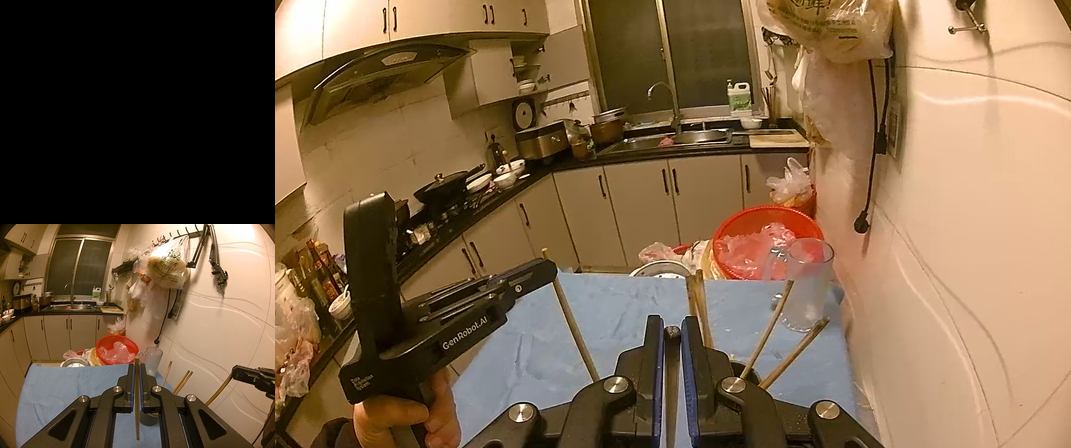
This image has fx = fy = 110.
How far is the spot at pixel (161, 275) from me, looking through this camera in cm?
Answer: 48.2 cm
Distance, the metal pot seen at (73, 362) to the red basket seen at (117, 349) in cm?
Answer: 38.8 cm
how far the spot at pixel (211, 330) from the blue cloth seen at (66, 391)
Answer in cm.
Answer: 66.5 cm
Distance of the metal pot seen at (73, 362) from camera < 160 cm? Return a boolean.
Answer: True
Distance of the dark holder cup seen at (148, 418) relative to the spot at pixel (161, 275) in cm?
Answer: 59.1 cm
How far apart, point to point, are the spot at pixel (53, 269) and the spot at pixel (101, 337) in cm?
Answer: 147.8 cm
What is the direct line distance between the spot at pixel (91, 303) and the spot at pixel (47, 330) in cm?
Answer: 84.8 cm
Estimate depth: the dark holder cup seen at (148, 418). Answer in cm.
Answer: 26.7 cm
